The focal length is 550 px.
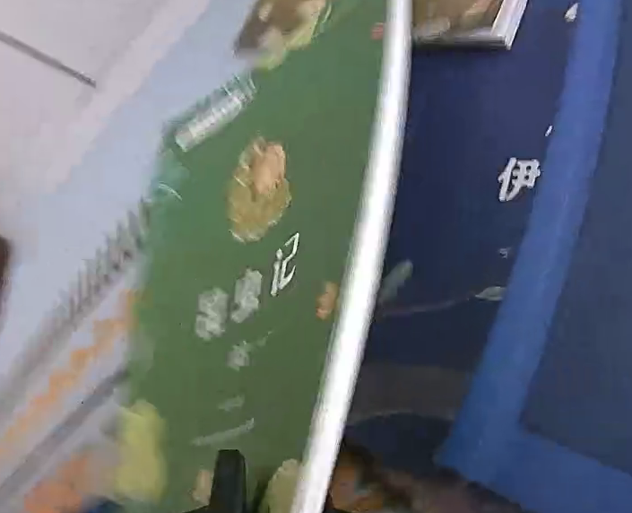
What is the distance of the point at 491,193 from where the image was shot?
14.2 cm

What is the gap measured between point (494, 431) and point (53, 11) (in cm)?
42.4

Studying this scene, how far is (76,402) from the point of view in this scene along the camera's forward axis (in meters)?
0.263

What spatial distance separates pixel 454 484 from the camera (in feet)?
0.408

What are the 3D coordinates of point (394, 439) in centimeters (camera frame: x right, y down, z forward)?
(2.1, 4.7, 13.8)

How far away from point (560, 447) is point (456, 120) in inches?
3.85

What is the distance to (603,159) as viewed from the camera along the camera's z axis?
116 mm

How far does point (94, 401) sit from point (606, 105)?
24.9 centimetres

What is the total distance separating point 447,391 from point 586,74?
0.290 ft

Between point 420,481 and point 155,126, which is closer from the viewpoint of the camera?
point 420,481

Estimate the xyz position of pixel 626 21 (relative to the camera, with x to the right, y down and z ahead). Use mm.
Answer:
(82, -64, 120)

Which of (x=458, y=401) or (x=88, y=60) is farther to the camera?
(x=88, y=60)

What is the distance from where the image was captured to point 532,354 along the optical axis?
0.113 metres

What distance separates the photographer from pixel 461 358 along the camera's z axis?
0.132 m

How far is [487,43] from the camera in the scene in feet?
0.521

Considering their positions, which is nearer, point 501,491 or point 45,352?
point 501,491

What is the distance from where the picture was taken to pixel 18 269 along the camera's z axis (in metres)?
0.394

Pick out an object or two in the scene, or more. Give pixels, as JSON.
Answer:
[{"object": "insect drawing", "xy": [260, 191]}]
